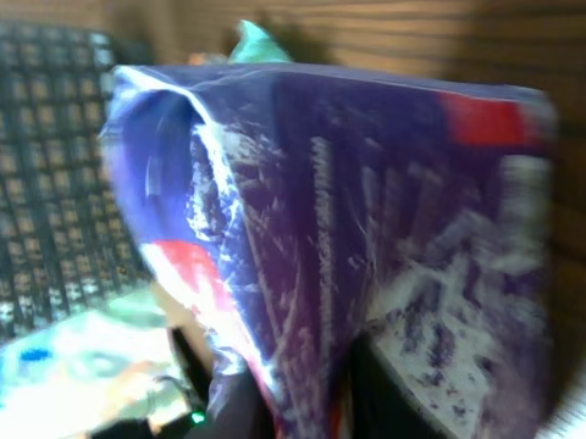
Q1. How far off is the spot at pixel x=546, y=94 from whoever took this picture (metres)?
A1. 0.113 m

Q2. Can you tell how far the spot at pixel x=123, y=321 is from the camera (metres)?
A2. 1.105 m

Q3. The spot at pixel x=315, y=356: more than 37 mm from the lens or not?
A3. yes

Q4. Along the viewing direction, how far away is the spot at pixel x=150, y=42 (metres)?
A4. 0.456 m

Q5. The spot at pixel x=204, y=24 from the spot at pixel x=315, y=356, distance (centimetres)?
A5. 31.4 cm

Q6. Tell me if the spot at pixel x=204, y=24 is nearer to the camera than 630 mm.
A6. yes

